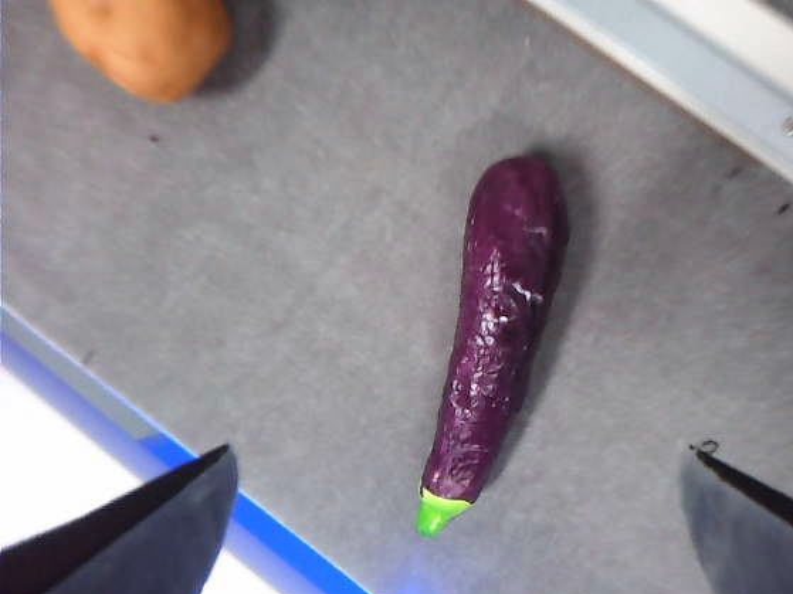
### The eggplant less wide than 1.5 cm? Write 1 for yes and 0 for no.
0

### What size is the eggplant along its longest edge (cm)? A rough figure will do.
16 cm.

### Measure the straight-line distance from the eggplant at (497, 325) to the potato at (143, 41). Give it in cm. A rough figure will do.
17 cm.

